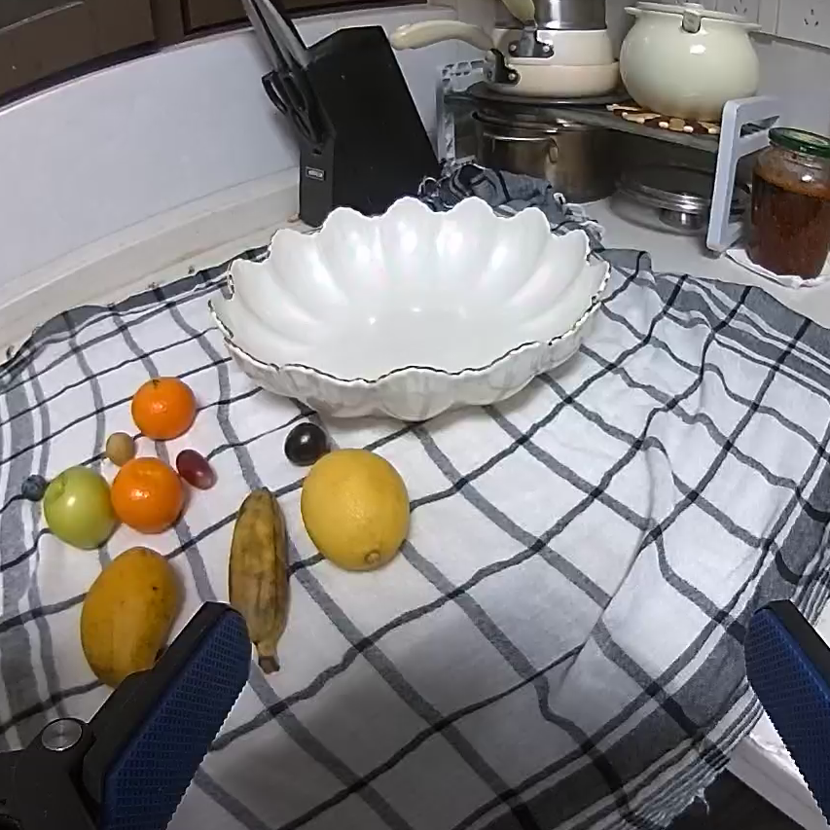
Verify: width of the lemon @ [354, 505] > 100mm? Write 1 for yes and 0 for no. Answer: 0
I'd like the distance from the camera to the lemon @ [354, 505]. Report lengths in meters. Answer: 0.278m
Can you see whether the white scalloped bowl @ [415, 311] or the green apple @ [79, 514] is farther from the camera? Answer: the white scalloped bowl
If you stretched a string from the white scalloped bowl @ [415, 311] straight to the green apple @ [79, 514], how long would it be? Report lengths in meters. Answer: 0.312m
